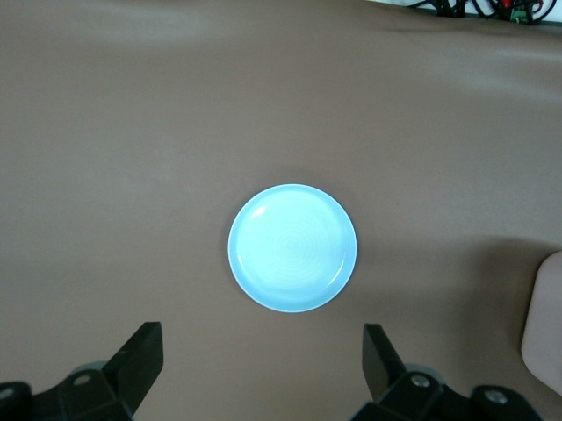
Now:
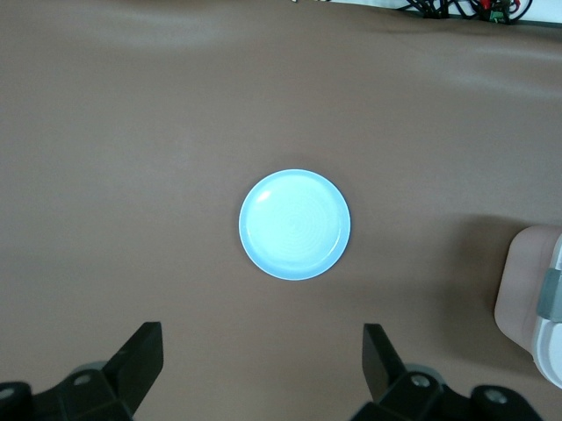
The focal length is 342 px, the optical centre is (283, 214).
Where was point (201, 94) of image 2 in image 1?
[186, 97]
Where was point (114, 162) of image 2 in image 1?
[85, 174]
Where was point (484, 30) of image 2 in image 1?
[504, 30]
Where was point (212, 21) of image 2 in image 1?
[199, 16]
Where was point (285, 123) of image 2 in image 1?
[282, 131]
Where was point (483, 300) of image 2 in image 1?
[507, 334]
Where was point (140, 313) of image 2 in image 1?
[112, 350]
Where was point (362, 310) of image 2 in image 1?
hidden
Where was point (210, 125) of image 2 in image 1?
[196, 133]
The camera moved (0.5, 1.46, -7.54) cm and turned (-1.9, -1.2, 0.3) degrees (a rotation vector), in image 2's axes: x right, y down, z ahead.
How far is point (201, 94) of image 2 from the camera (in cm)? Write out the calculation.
In image 1: (186, 97)
Lens distortion: small
With the camera's turn undone = (186, 97) rotated by (1.9, 1.2, -0.3) degrees = (192, 85)
Shift in x = 192 − 201 = -9 px, too small to triangulate
Depth by eye ≈ 58.6 cm
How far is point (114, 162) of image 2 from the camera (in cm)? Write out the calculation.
In image 1: (85, 174)
Lens distortion: small
With the camera's turn undone = (85, 174) rotated by (1.9, 1.2, -0.3) degrees = (93, 164)
Shift in x = 93 − 114 = -21 px
Pixels from centre = 93 − 283 = -190 px
Depth = (focal length × move right − pixels from centre × move ahead) / shift = (342 × 0.5 − (-190) × (-7.54)) / (-21) = (171 − 1432.6) / (-21) = -1261.6 / (-21) = 60.1 cm
